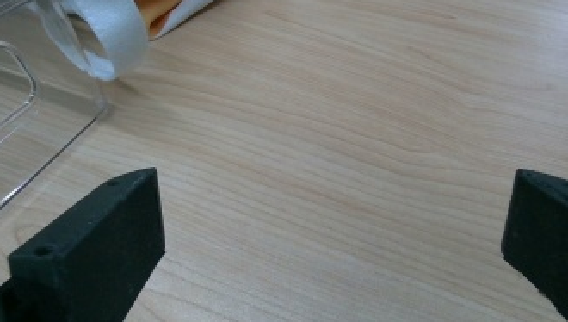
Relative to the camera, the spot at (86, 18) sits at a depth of 17.7 centimetres.
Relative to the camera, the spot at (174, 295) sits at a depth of 15.7 centimetres.
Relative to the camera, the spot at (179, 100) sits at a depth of 23.3 centimetres.
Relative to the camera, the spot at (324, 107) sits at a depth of 22.8 centimetres.
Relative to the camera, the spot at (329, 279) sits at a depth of 16.0 centimetres.
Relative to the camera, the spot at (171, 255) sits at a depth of 16.9 centimetres.
